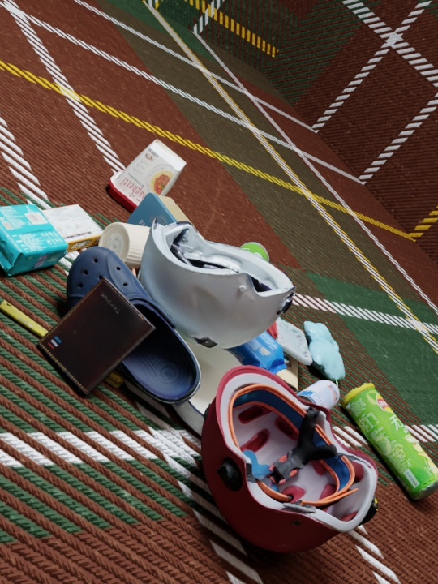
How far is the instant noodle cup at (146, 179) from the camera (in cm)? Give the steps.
Edge pixels: (119, 202), (175, 153)
Physical size: about 14.7 cm
Apparent size = sqrt((175 - 119)^2 + (202 - 153)^2) = 74 px
Focal length: about 740 px
Depth = focal length * physical size / apparent size = 740 * 14.7 / 74 = 147.0 cm
